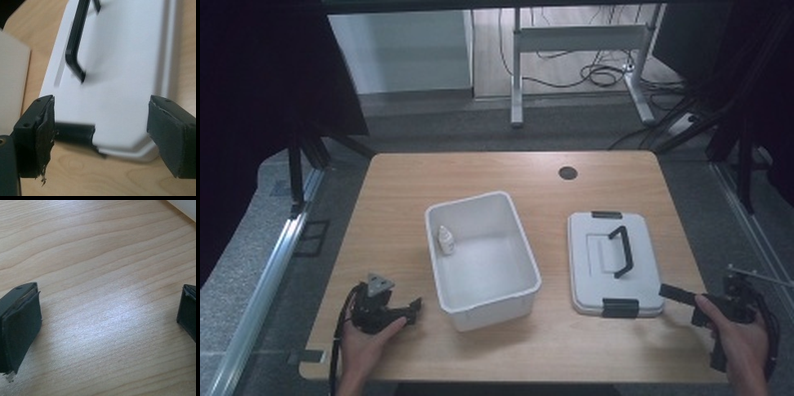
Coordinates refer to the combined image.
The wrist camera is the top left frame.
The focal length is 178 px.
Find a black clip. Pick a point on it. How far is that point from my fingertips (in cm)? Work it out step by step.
Where the fingertips would meet: at (100, 108), depth ≈ 11.2 cm
Black clip: at (74, 132), depth ≈ 17.6 cm
Forward = object depth - fingertip depth = 17.6 - 11.2 = 6.4 cm
Right of the fingertips ≈ -2.0 cm
Down from the fingertips ≈ 2.8 cm
Straight-line distance = √(forward² + right² + down²) = √(6.4² + (-2.0)² + 2.8²) = 7.3 cm
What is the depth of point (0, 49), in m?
0.35
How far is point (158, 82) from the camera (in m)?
0.14
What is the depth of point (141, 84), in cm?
14.5
